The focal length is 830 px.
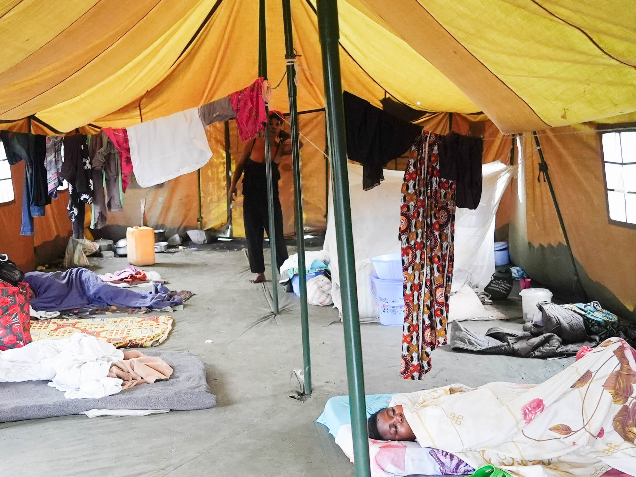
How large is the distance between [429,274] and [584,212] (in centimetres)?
285

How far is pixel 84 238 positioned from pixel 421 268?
8.53 metres

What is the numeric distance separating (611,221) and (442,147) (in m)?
2.48

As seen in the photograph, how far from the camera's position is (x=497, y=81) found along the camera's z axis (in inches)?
228

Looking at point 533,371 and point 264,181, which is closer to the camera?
point 533,371

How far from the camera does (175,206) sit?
13.2 metres

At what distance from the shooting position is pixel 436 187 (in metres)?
4.89

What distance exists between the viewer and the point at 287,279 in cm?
878

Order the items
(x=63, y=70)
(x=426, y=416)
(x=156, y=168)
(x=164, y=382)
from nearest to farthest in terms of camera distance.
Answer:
1. (x=426, y=416)
2. (x=164, y=382)
3. (x=63, y=70)
4. (x=156, y=168)

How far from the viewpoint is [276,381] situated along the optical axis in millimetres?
5574

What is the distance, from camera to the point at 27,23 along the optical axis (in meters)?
4.57

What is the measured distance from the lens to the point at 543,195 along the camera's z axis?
26.7 ft

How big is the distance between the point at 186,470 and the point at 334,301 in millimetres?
3997

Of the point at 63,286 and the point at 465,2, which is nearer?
the point at 465,2

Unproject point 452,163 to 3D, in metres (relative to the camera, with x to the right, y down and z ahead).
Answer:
(0.76, -0.42, 4.87)

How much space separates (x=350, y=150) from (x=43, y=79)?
103 inches

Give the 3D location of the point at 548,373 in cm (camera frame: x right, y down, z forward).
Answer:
(154, 91, 562)

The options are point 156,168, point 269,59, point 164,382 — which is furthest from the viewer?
point 269,59

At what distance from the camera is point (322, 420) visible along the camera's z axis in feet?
15.2

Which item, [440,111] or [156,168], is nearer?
[156,168]

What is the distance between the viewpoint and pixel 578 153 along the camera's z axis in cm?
712

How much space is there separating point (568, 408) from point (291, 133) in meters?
2.54

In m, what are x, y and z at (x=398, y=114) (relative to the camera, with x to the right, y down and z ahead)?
(0.86, -1.33, 9.22)
